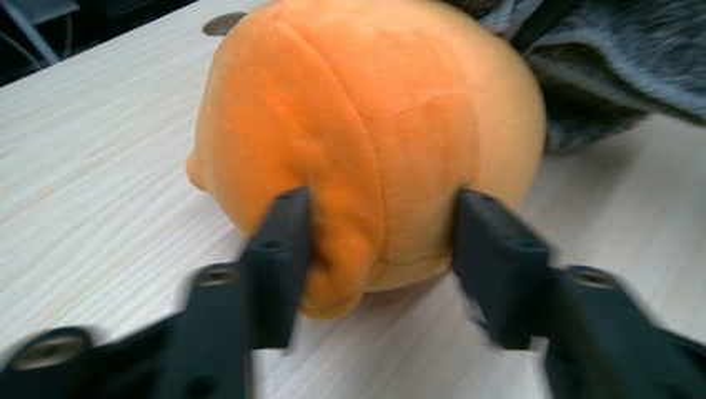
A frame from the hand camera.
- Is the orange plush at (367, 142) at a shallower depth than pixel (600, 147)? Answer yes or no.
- yes
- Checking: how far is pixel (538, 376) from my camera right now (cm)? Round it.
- 13 centimeters
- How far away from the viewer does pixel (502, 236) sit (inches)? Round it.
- 3 inches
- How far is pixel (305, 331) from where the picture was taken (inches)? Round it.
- 6 inches
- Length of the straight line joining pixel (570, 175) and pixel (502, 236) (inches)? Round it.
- 6 inches
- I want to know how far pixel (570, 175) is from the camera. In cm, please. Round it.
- 19 centimeters
